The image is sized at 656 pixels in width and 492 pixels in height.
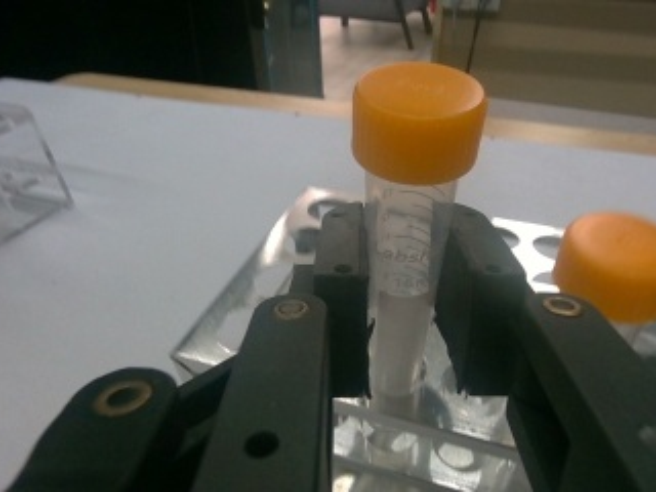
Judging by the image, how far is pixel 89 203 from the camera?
348 millimetres

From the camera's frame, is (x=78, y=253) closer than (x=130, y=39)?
Yes

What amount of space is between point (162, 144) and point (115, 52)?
3.613 ft

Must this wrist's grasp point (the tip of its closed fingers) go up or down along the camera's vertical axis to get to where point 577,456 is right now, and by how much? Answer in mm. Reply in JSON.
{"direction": "down", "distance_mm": 18}

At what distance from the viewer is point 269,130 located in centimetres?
44.4

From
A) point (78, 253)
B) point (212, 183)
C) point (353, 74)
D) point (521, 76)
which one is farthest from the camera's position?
point (353, 74)

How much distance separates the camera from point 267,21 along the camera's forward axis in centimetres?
156.6

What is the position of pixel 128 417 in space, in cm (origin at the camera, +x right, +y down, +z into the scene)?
(-2.4, 2.0, 5.5)

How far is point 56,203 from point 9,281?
0.272ft

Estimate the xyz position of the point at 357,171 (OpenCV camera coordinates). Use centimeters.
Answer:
(2.5, -6.2, 37.0)

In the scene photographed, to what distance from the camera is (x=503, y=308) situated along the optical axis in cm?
7.4

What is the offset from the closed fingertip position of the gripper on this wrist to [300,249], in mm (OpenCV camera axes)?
(-29, -5, 60)

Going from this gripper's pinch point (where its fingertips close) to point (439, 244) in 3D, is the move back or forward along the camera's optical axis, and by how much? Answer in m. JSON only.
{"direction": "back", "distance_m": 0.035}

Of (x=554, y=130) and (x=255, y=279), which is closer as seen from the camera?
(x=255, y=279)

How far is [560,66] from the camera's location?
1.312 meters

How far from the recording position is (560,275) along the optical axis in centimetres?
7.5

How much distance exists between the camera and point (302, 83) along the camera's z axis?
76.76 inches

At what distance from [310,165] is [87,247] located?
176 millimetres

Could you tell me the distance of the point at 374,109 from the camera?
0.189ft

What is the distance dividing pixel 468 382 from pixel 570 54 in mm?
1523

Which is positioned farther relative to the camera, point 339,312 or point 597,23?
point 597,23

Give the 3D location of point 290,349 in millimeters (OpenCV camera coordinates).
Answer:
(-5, 14, 62)

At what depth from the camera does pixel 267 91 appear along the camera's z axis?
1.663 metres

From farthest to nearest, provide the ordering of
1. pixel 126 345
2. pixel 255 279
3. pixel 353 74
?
1. pixel 353 74
2. pixel 126 345
3. pixel 255 279

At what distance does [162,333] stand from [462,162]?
21.5 centimetres

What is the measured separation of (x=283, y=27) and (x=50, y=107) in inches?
54.46

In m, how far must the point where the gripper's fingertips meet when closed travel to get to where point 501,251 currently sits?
0.036
